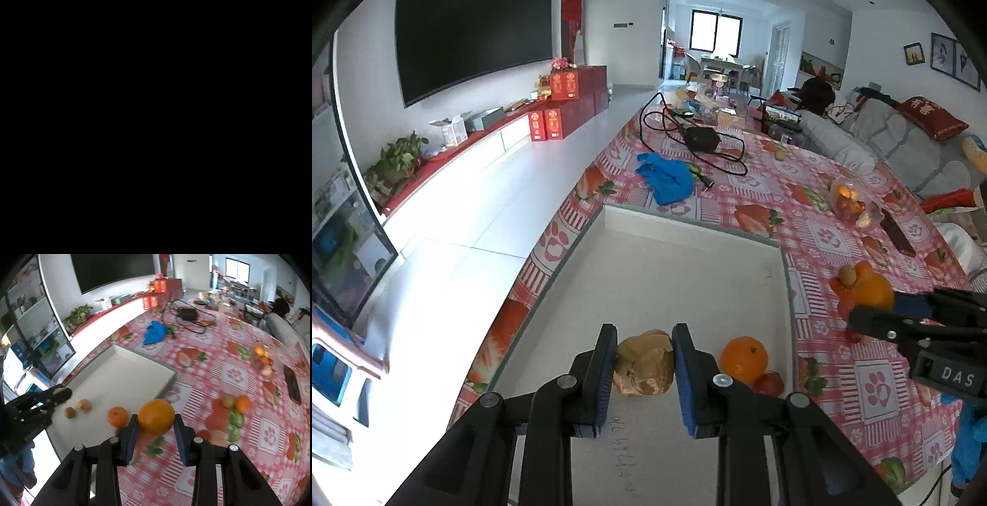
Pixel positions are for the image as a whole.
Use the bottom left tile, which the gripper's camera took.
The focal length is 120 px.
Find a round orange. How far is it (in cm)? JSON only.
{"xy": [156, 417], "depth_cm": 10.0}
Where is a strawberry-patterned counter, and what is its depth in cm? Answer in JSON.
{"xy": [234, 372], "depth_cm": 25.6}
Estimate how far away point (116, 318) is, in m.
1.580
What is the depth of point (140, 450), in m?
0.182
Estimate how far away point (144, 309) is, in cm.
196.9
